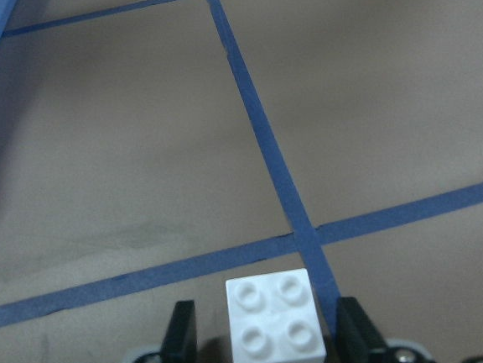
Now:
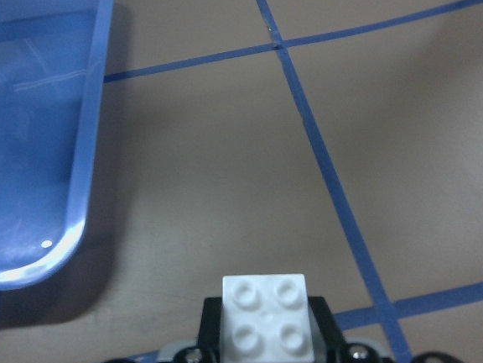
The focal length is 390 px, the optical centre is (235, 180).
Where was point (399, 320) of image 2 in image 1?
[323, 246]
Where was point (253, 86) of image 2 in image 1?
[176, 27]
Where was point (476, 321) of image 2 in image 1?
[418, 242]
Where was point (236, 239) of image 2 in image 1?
[136, 173]
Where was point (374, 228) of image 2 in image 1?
[298, 152]
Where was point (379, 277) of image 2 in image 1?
[301, 201]
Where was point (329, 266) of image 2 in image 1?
[242, 194]
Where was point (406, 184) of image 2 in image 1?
[337, 106]
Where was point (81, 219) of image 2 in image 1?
out of view
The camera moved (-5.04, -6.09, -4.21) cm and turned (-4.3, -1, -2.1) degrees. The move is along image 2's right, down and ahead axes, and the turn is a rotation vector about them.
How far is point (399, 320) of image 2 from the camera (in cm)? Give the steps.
In image 1: (323, 246)
Lens distortion: small
Corrected for the turn = (323, 246) rotated by (4.3, 1, 2.1) degrees = (327, 220)
Disparity in y = 220 − 320 = -100 px
Pixels from centre = 220 − 180 = 40 px
Depth = (focal length × move down − pixels from centre × move ahead) / disparity = (390 × (-6.09) − 40 × (-4.21)) / (-100) = (-2375.1 − (-168.4)) / (-100) = -2206.7 / (-100) = 22.1 cm
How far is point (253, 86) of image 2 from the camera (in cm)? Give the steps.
In image 1: (176, 27)
Lens distortion: small
Corrected for the turn = (176, 27) rotated by (4.3, 1, 2.1) degrees = (187, -9)
Disparity in y = -9 − 86 = -95 px
Pixels from centre = -9 − 180 = -189 px
Depth = (focal length × move down − pixels from centre × move ahead) / disparity = (390 × (-6.09) − (-189) × (-4.21)) / (-95) = (-2375.1 − 795.69) / (-95) = -3170.79 / (-95) = 33.4 cm
